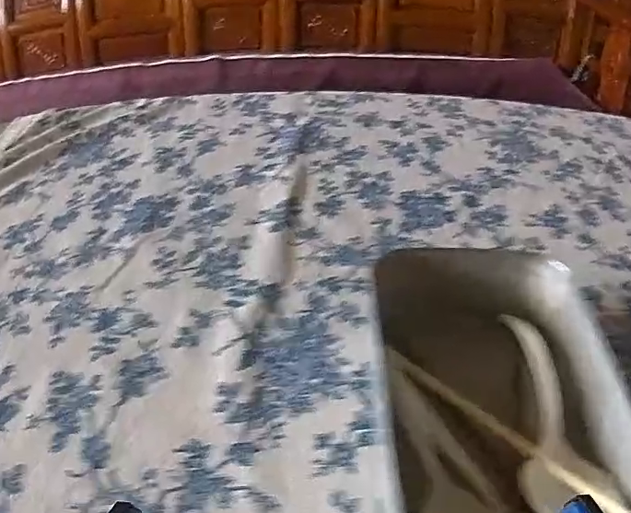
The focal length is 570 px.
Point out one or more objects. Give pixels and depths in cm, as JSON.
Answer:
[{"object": "purple cloth", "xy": [262, 74], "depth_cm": 108.6}]

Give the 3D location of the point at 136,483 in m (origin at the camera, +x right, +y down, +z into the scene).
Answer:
(-0.091, 0.110, 0.257)

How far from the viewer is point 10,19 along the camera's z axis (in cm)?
119.6

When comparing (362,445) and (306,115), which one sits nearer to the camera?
(362,445)

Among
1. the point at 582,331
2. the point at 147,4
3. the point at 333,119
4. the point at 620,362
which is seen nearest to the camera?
the point at 582,331

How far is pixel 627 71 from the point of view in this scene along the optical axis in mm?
944

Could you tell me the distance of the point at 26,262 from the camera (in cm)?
41.2

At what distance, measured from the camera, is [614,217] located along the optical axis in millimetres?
469

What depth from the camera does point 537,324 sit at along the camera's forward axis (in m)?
0.34

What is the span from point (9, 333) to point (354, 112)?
0.44 metres

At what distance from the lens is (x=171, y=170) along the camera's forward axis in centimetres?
52.3

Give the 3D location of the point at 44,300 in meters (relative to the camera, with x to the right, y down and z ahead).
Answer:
(-0.194, 0.025, 0.372)

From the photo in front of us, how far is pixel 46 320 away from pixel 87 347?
48 mm

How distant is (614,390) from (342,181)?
0.31m

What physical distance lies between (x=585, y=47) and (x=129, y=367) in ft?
3.95

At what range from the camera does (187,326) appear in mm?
350

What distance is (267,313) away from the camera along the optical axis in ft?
1.18
